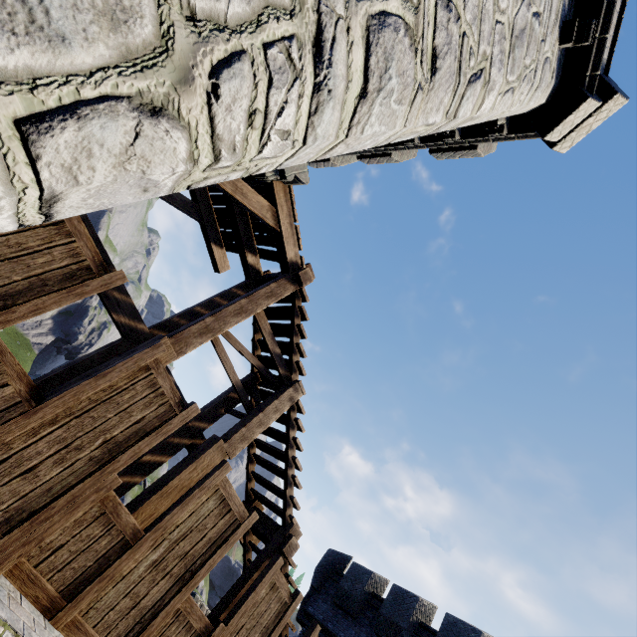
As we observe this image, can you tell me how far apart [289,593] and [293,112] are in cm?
690

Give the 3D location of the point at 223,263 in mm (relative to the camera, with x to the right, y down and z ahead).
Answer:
(-2439, -1417, 8172)

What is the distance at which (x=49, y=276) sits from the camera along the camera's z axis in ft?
10.5

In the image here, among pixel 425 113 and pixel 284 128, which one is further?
pixel 425 113

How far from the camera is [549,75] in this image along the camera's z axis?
5383mm

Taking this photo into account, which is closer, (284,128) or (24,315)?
(284,128)

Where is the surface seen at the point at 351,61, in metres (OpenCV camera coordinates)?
(0.19, -1.45, 1.79)

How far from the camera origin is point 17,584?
3.07m

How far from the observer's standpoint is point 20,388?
306 cm

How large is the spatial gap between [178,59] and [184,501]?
4.64 m

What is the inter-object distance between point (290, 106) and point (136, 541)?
4.76m

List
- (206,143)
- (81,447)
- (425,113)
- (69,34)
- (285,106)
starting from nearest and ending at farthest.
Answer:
(69,34) < (206,143) < (285,106) < (425,113) < (81,447)

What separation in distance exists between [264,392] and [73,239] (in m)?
4.86

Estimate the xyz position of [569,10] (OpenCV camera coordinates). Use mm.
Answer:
(4235, -5191, 5367)

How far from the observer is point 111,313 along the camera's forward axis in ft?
17.5

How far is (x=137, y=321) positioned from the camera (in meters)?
5.64

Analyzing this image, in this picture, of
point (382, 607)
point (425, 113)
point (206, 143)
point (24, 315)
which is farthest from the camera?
point (382, 607)

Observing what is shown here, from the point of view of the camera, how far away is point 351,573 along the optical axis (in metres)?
15.1

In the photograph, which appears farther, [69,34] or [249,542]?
[249,542]

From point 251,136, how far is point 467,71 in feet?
8.62

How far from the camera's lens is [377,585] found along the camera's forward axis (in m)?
14.6

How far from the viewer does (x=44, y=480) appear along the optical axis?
320cm

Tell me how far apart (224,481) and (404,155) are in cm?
1075
